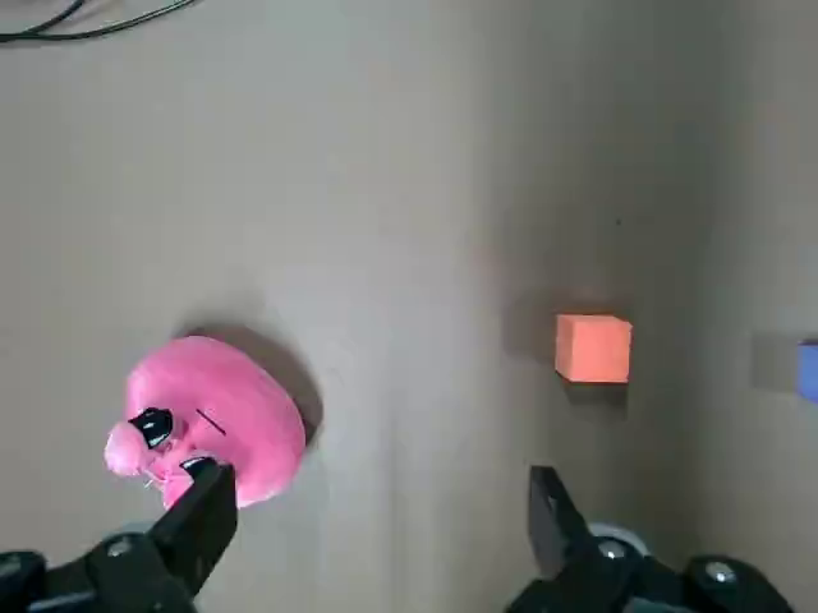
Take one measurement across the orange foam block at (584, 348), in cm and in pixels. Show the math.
True size ≈ 7.8 cm
Edge pixels: (556, 347), (630, 350)
Apparent size = √((630 − 556)² + (350 − 347)²) = 74 px
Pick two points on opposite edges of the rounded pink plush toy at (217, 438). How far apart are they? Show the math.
True size ≈ 19.3 cm
Edge pixels: (128, 378), (286, 485)
Apparent size = √((286 − 128)² + (485 − 378)²) = 191 px
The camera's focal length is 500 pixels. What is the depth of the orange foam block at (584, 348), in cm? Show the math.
Distance = focal length × true size / apparent size = 500 × 7.8 / 74 = 52.7 cm
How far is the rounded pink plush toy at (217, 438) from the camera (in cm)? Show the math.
Distance = focal length × true size / apparent size = 500 × 19.3 / 191 = 50.5 cm
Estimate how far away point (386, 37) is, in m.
0.53
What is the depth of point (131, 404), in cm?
47.6
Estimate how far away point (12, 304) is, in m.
0.58
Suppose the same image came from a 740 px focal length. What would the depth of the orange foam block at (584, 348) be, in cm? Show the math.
Distance = focal length × true size / apparent size = 740 × 7.8 / 74 = 78.0 cm
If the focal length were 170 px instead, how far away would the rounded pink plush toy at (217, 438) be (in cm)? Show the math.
Distance = focal length × true size / apparent size = 170 × 19.3 / 191 = 17.2 cm
